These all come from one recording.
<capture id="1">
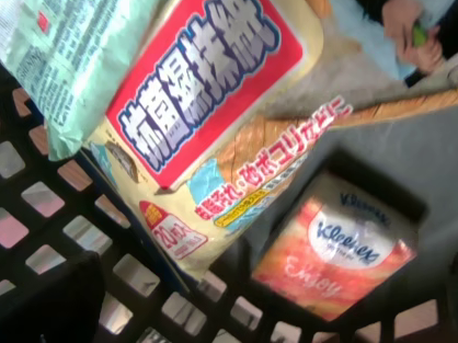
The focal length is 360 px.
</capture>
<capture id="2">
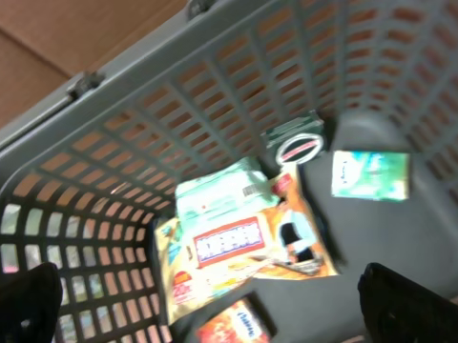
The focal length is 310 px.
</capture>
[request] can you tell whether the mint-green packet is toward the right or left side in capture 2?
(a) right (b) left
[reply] a
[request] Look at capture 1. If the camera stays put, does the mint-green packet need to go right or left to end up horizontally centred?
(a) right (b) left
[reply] a
